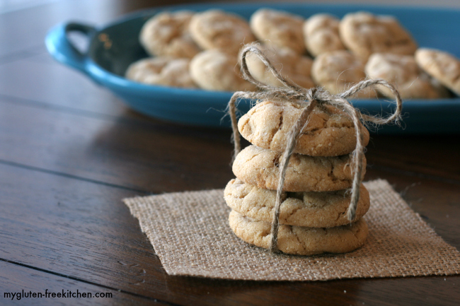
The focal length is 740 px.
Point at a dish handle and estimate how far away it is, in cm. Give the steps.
Location: (67, 46)
Endpoints: (59, 25), (91, 78)
Size in pixels = √((91 - 59)² + (78 - 25)²) = 62 px
Physical size ≈ 4.9 cm
Distance = focal length × physical size / size in pixels = 740 × 4.9 / 62 = 58.5 cm
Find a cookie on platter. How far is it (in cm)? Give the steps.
Location: (161, 72)
Endpoints: (127, 69), (190, 74)
Size in pixels = √((190 - 127)² + (74 - 69)²) = 63 px
Physical size ≈ 5.0 cm
Distance = focal length × physical size / size in pixels = 740 × 5.0 / 63 = 58.7 cm
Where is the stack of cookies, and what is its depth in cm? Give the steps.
Location: (302, 181)
Endpoints: (277, 102), (315, 253)
Size in pixels = √((315 - 277)² + (253 - 102)²) = 156 px
Physical size ≈ 7.4 cm
Distance = focal length × physical size / size in pixels = 740 × 7.4 / 156 = 35.1 cm
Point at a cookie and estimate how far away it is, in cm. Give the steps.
Location: (294, 206)
Endpoints: (225, 198), (366, 211)
Size in pixels = √((366 - 225)² + (211 - 198)²) = 142 px
Physical size ≈ 6.8 cm
Distance = focal length × physical size / size in pixels = 740 × 6.8 / 142 = 35.4 cm
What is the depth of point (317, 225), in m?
0.350
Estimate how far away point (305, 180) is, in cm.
34.6
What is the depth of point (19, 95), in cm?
61.6
